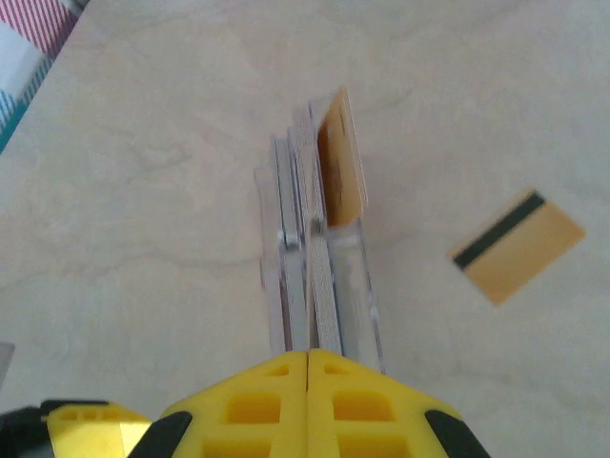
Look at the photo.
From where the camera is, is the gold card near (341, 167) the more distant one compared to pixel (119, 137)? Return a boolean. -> False
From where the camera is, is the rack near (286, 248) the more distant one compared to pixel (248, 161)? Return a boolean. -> False
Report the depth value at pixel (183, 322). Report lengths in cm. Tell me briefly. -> The camera sees pixel (183, 322) at a depth of 36.0 centimeters.
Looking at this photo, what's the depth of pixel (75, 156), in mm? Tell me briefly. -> Pixel (75, 156) sits 485 millimeters from the camera.
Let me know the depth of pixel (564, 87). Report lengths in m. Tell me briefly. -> Pixel (564, 87) lies at roughly 0.311 meters from the camera.
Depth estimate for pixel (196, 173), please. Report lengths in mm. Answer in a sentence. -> Relative to the camera, pixel (196, 173) sits at a depth of 411 millimeters.
